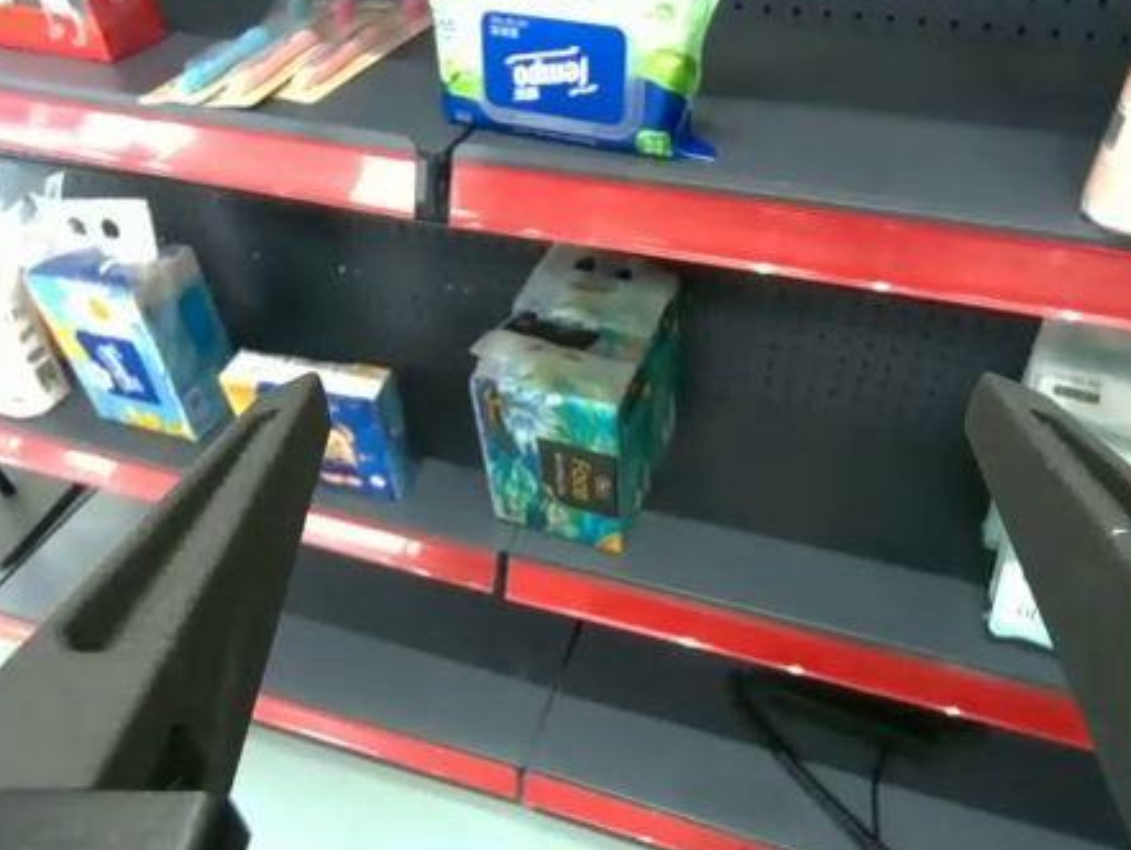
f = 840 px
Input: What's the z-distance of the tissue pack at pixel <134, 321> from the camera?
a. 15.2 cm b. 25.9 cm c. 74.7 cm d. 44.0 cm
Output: c. 74.7 cm
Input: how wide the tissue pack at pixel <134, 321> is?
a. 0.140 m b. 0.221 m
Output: a. 0.140 m
